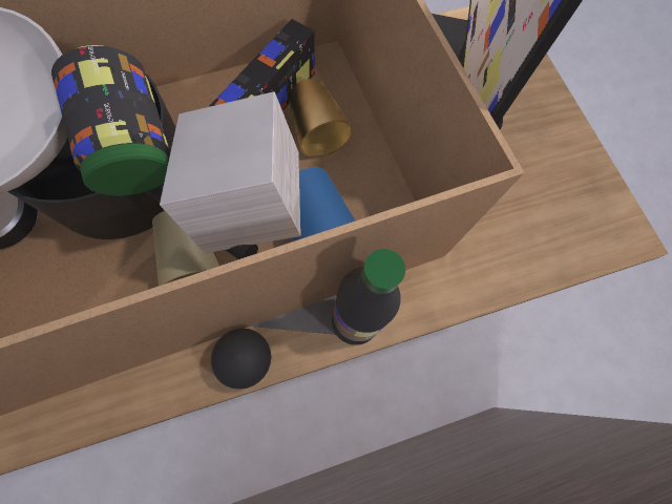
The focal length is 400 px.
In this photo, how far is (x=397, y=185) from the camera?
1.879 ft

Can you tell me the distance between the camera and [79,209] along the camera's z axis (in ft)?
1.435

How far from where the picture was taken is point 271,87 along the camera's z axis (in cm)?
53.8

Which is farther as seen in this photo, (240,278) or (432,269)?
(432,269)

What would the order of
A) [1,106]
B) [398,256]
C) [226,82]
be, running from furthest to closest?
[226,82] > [1,106] > [398,256]

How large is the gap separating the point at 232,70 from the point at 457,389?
1.147m

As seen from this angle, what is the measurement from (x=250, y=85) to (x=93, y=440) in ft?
1.512

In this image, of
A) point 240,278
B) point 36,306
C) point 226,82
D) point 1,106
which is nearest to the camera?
point 240,278

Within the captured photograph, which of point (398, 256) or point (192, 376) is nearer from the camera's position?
point (398, 256)

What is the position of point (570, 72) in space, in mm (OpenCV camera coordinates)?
(1033, -788, 1772)

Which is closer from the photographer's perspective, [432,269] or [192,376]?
[192,376]

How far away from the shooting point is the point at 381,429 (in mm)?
1264

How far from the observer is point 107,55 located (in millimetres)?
343

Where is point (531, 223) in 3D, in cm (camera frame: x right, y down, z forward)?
(27.6, -4.1, 56.6)

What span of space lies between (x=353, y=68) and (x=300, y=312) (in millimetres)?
388

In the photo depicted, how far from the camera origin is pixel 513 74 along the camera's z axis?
32.8 cm

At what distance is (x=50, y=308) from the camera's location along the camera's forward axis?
1.623ft

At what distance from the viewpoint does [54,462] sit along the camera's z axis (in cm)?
119.3

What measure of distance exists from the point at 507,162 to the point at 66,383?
1.621 feet

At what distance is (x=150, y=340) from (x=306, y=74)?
1.421ft

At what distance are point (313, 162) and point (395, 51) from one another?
181 mm

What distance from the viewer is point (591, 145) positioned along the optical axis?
24.18 inches

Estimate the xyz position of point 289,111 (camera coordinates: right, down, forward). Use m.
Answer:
(-0.070, -0.211, 0.605)
